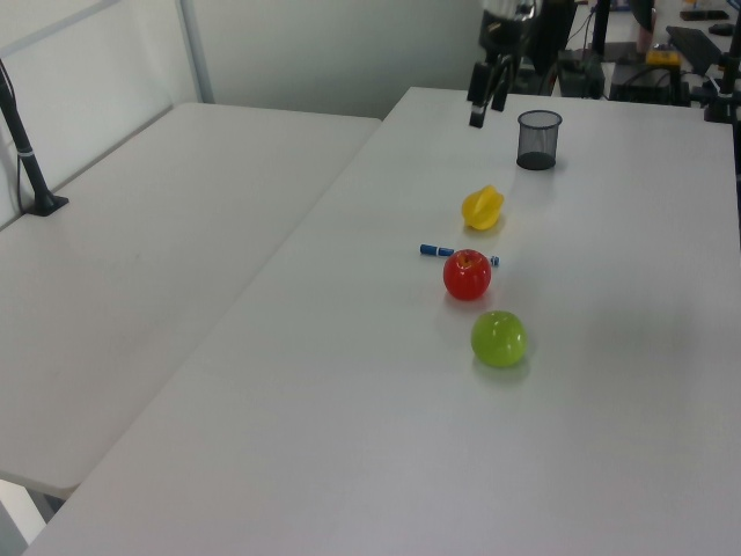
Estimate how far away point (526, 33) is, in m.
1.028
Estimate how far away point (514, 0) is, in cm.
98.8
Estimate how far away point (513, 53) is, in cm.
103.9
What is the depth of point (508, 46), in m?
1.032
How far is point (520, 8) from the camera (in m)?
0.994
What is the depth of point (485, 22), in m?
1.036
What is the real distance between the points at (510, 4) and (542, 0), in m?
0.052
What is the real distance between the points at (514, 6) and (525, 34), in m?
0.050
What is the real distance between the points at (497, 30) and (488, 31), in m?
0.016
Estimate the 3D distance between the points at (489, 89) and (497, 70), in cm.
3.0
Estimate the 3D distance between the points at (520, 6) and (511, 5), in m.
0.013
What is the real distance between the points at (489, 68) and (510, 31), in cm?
5.9
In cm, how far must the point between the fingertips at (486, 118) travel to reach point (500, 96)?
5.0
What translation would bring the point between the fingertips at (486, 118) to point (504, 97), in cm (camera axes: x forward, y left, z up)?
1.5, -3.1, 3.7
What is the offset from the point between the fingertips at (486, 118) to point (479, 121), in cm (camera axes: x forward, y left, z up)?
-4.6, 1.8, -1.4
